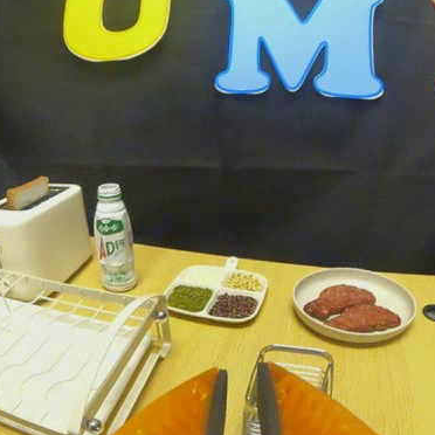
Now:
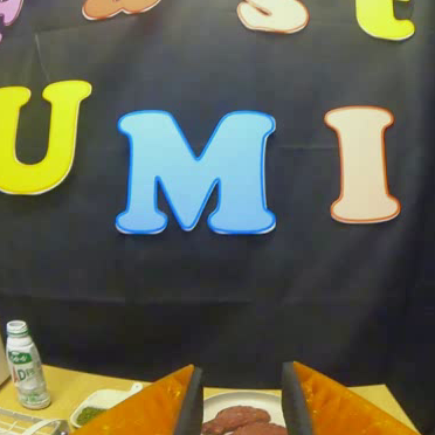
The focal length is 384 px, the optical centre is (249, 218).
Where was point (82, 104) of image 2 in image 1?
out of view
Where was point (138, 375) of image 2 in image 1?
[232, 250]
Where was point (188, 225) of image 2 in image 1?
[293, 85]
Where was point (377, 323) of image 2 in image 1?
out of view
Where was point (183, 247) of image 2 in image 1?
[284, 111]
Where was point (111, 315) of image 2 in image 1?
[206, 185]
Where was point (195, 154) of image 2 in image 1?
[301, 17]
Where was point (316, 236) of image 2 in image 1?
[423, 111]
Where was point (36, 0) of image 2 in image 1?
out of view
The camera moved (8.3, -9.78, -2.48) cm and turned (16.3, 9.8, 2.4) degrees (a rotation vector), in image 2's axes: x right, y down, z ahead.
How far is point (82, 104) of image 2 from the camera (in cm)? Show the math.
Match in image 1: out of view, so can't triangulate
Estimated depth ≈ 80.1 cm
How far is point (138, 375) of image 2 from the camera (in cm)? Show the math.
Match in image 1: (232, 250)
Lens distortion: too large to triangulate
Estimated depth ≈ 82.8 cm
